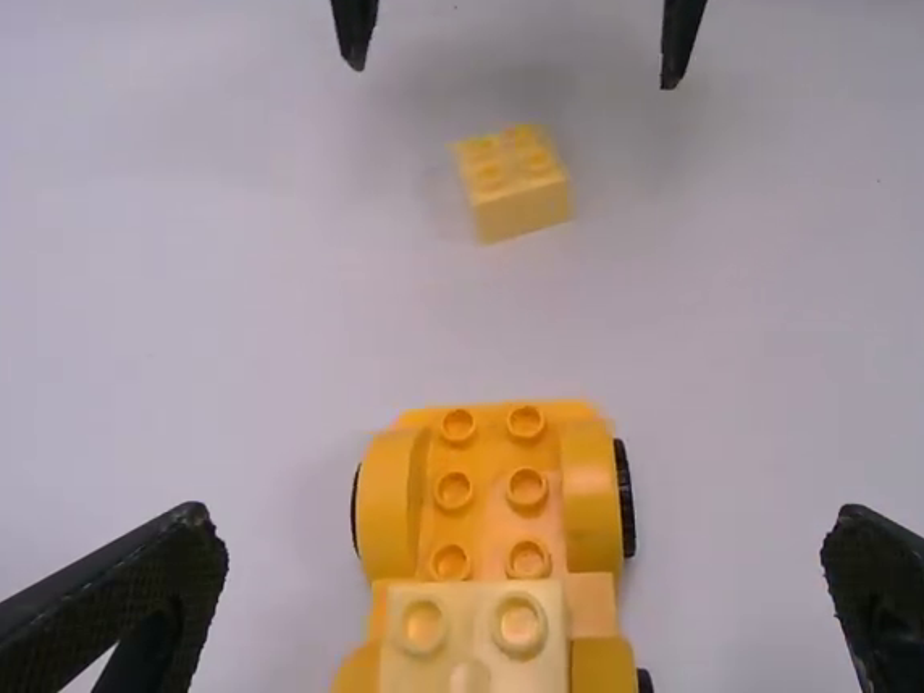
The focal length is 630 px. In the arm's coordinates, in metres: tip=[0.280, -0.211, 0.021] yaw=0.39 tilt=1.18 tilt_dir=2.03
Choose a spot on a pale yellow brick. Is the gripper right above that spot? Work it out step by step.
Pale yellow brick: at (474, 635)
Spot straight below the gripper: (540, 586)
Offset right in the picture: about -0.012 m
Offset up in the picture: about -0.007 m
Picture right, in the arm's axes = (cos(yaw), sin(yaw)) = (cos(0.39), sin(0.39)) = (0.925, 0.380)
Picture up, in the arm's axes = (-sin(yaw), cos(yaw)) = (-0.380, 0.925)
Move = offset right * picture right + offset up * picture up = -0.012 * (0.925, 0.380) + (-0.007) * (-0.380, 0.925) = (-0.008, -0.011) m
Target = tip + move = (0.280, -0.211) + (-0.008, -0.011) = (0.272, -0.222) m
Length of the move = sqrt((-0.008)^2 + (-0.011)^2) = 0.014 m
Lined up (within 0.02 m)? 0.014 < 0.02, so yes
